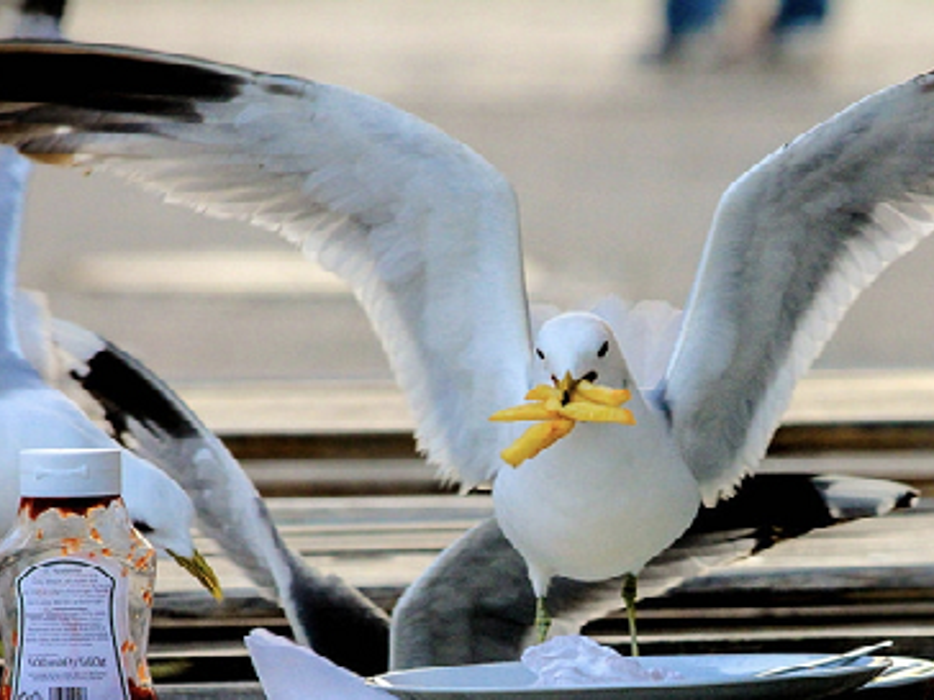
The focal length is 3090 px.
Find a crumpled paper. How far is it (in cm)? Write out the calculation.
Position in the image: (586, 665)
Edge pixels: (522, 657), (681, 675)
Apparent size = √((681 - 522)² + (675 - 657)²) = 160 px
True size ≈ 8.0 cm
Depth = focal length × true size / apparent size = 3090 × 8.0 / 160 = 154.5 cm
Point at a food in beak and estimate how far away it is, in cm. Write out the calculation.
Position in the image: (560, 414)
Edge pixels: (501, 452), (627, 391)
Apparent size = √((627 - 501)² + (452 - 391)²) = 140 px
True size ≈ 8.2 cm
Depth = focal length × true size / apparent size = 3090 × 8.2 / 140 = 181.0 cm
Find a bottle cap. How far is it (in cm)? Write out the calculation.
Position in the image: (67, 473)
Edge pixels: (19, 473), (119, 470)
Apparent size = √((119 - 19)² + (473 - 470)²) = 100 px
True size ≈ 4.6 cm
Depth = focal length × true size / apparent size = 3090 × 4.6 / 100 = 142.1 cm
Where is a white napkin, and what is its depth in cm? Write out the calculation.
Position in the image: (304, 673)
Edge pixels: (247, 650), (396, 698)
Apparent size = √((396 - 247)² + (698 - 650)²) = 157 px
True size ≈ 7.8 cm
Depth = focal length × true size / apparent size = 3090 × 7.8 / 157 = 153.5 cm
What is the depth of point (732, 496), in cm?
224.5
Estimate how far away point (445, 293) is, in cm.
220.7
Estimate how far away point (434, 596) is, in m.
2.243
